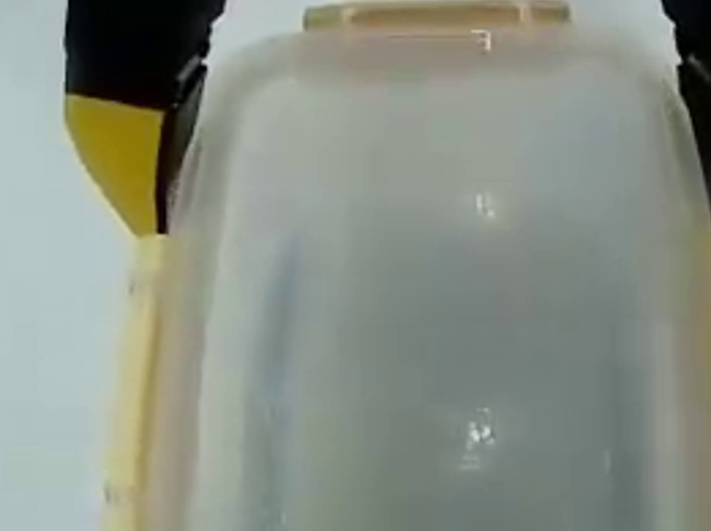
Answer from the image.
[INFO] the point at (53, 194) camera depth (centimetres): 23.6
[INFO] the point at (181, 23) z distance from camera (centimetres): 8.6
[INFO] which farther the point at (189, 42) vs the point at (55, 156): point at (55, 156)
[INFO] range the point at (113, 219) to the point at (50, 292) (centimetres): 3.9
